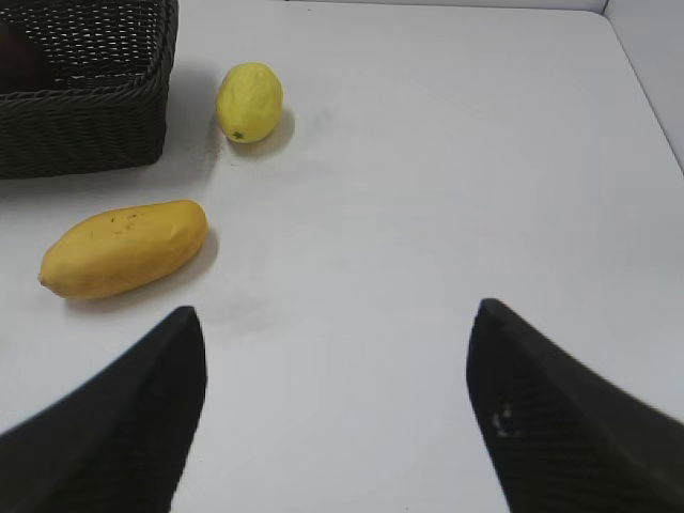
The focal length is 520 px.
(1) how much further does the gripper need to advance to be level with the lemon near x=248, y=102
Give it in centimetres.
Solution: roughly 37.3 cm
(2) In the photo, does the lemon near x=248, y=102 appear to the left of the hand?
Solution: yes
